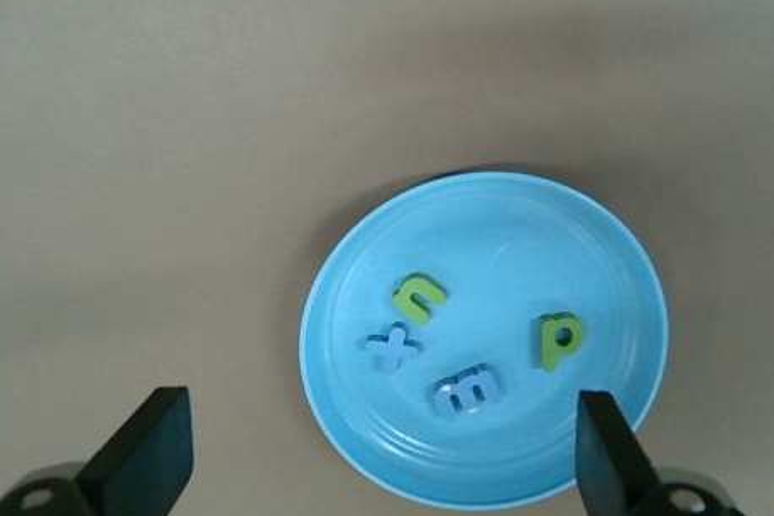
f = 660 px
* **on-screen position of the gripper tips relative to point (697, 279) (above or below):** below
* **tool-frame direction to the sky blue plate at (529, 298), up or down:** down
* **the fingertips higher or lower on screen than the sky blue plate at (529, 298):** lower
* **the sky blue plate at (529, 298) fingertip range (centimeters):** 22
